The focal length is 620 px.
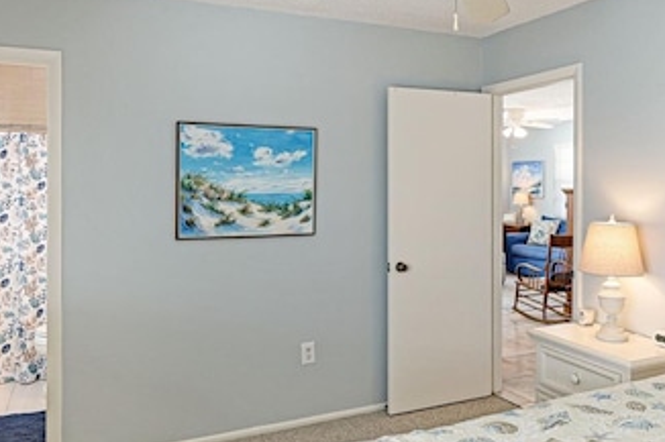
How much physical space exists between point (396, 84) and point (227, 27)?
1095mm

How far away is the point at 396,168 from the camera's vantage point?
12.3 feet

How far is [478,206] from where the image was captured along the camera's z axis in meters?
3.96

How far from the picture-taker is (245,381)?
3569 millimetres

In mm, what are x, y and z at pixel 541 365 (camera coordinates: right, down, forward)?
(1059, 724, 3109)

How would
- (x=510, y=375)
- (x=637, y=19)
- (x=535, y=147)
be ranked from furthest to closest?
(x=535, y=147) > (x=510, y=375) > (x=637, y=19)

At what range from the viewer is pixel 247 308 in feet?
11.6

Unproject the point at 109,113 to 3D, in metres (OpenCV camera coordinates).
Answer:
(-1.11, -0.55, 3.21)

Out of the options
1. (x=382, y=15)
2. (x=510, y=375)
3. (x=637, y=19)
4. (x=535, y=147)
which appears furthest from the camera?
(x=535, y=147)

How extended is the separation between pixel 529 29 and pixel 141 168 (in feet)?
7.83

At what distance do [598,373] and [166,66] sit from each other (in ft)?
8.53

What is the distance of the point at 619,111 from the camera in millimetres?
3087

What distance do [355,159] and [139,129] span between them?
4.06 feet

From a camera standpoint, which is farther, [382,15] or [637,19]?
[382,15]

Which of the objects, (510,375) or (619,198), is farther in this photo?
(510,375)

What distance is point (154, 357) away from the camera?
3.36 meters

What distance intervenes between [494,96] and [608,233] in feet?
4.79

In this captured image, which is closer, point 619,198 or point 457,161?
point 619,198

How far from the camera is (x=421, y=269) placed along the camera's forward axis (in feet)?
12.6

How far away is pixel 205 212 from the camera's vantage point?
342 cm

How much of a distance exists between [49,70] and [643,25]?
9.52ft

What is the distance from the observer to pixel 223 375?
138 inches

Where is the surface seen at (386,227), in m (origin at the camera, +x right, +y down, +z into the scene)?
(0.34, 0.03, 3.84)
